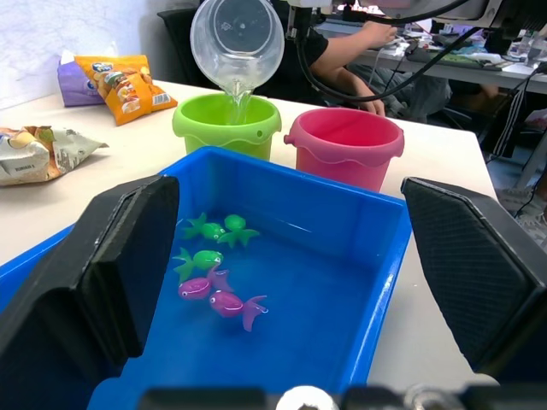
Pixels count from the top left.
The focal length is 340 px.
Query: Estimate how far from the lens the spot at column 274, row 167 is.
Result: 286 millimetres
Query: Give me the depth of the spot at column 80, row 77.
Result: 593 millimetres
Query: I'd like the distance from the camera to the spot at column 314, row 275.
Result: 276 millimetres
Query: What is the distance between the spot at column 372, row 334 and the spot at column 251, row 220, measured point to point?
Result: 174 millimetres
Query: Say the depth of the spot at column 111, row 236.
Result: 62 millimetres
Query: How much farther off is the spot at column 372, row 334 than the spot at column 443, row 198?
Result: 90 millimetres
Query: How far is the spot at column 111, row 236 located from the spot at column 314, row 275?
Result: 230 millimetres
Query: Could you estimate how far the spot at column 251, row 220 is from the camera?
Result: 320 millimetres
